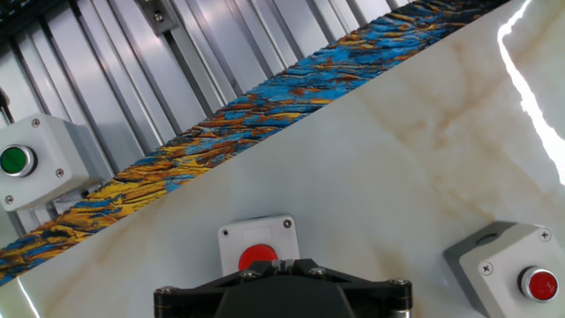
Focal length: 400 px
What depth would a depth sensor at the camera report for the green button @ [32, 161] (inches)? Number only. 14.2
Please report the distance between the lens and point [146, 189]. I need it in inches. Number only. 17.3
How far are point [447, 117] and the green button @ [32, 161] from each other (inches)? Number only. 16.5
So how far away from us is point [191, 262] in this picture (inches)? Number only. 17.0
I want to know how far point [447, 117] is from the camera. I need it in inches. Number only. 17.5
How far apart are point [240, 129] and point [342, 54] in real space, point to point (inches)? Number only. 5.6
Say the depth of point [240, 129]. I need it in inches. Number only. 17.5
